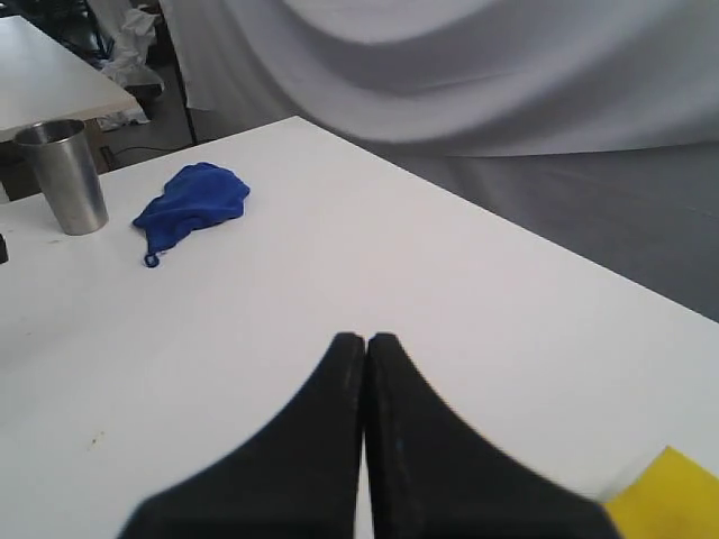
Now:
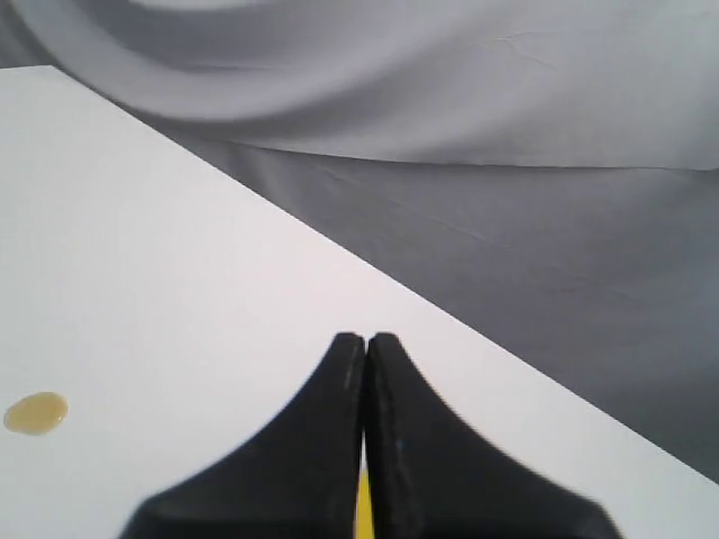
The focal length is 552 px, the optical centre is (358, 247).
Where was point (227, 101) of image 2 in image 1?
[445, 118]
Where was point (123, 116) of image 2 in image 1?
[354, 149]
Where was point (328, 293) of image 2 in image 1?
[561, 300]
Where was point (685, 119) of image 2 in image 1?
out of view
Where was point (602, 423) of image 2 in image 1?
out of view
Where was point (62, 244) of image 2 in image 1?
[315, 268]
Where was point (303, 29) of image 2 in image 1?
[515, 31]
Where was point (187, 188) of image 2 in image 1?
[412, 207]
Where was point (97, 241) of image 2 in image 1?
[341, 264]
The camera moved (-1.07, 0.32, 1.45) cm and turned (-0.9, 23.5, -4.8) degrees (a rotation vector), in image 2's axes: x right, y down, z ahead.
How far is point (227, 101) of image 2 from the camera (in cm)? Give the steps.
In image 1: (445, 118)
Lens distortion: small
Corrected for the turn = (445, 118) rotated by (0.9, -23.5, 4.8) degrees = (226, 105)
Parallax in y = 105 − 101 = 4 px, too small to triangulate
Depth by eye ≈ 143.6 cm
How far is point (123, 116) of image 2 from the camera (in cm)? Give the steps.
In image 1: (354, 149)
Lens distortion: small
Corrected for the turn = (354, 149) rotated by (0.9, -23.5, 4.8) degrees = (123, 120)
Parallax in y = 120 − 116 = 4 px, too small to triangulate
Depth by eye ≈ 91.3 cm
